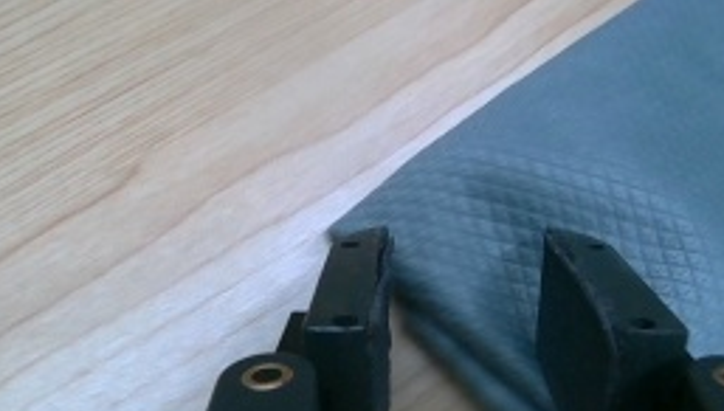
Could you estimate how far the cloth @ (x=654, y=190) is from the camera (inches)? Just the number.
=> 4.0
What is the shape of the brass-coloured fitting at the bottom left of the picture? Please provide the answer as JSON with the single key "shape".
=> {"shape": "ring"}
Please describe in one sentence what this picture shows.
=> The picture shows the two dark jaws of a gripper positioned at the corner of a blue-grey textured cloth lying on a pale wood-grain surface.
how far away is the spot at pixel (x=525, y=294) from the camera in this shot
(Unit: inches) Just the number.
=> 3.8
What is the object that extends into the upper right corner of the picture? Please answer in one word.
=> Cloth
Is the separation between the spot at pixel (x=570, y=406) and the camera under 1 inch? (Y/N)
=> N
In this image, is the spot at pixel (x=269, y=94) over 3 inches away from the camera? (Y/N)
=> Y
